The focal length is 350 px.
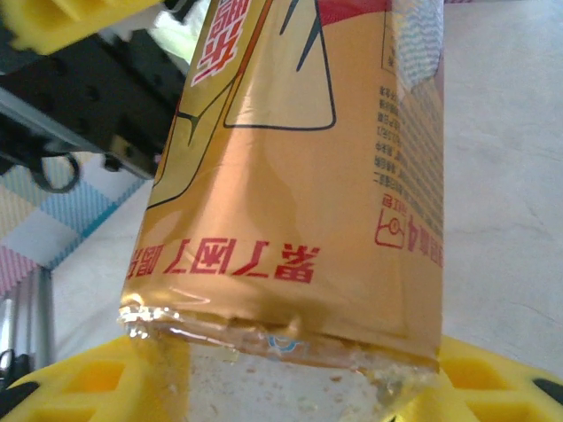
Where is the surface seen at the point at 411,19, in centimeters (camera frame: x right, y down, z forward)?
(2.8, -4.2, 7.6)

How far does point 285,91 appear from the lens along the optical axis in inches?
2.41

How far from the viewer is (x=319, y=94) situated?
2.39 inches

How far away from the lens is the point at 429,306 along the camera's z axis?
0.197 ft

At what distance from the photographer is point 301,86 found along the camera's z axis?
0.201ft

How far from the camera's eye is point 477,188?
0.950 ft

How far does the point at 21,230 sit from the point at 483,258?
698mm

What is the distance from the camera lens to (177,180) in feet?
0.23

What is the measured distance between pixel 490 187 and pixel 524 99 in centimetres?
10.4

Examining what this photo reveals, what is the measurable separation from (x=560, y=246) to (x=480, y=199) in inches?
2.49

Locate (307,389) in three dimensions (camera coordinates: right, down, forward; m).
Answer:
(0.004, 0.027, 0.053)

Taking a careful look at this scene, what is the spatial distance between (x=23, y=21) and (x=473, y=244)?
28.4cm

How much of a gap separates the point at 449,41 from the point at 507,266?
1.015ft

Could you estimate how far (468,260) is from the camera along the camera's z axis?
0.847 feet

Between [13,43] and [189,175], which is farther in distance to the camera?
[13,43]

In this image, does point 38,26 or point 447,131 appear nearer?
point 38,26

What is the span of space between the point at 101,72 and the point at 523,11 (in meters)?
0.46

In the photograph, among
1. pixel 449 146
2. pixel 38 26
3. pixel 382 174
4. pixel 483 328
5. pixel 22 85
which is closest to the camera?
pixel 382 174

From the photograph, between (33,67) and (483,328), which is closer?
(33,67)

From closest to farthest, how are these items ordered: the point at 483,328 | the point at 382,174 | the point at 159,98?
the point at 382,174, the point at 159,98, the point at 483,328

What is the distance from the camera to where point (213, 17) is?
0.09m

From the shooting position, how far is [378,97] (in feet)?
0.21

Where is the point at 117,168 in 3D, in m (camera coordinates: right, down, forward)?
(-0.080, -0.021, 0.169)
